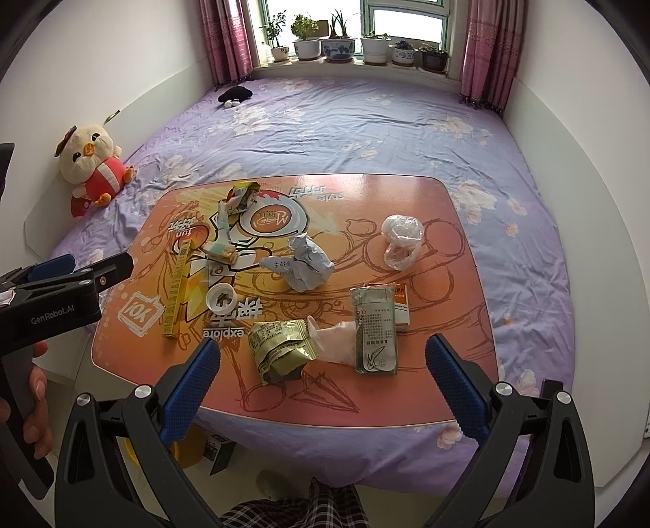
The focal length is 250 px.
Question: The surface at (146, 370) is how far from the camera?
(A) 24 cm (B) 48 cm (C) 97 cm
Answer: A

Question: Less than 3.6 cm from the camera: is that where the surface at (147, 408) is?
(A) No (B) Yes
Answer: A

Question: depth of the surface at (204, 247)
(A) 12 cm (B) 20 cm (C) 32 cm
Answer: C

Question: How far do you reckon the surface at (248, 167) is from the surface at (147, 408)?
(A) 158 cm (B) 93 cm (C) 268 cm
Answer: B

